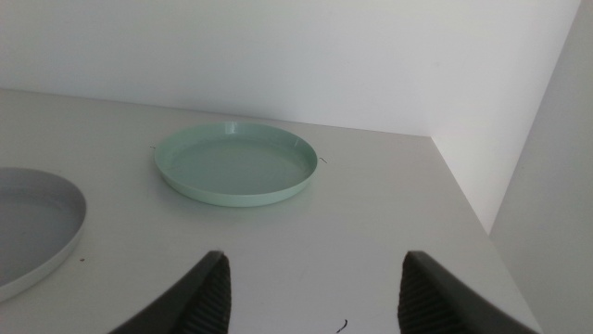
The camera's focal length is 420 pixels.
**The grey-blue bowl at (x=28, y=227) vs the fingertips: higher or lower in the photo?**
The grey-blue bowl at (x=28, y=227) is higher in the photo.

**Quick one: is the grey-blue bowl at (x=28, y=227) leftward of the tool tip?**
yes

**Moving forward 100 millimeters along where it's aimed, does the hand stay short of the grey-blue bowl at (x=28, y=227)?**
yes

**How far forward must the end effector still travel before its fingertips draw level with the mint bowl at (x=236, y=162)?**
37.2 centimeters.

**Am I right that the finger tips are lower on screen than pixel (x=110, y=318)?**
No.

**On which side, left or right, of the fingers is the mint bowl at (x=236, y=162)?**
Left, judging by the image.

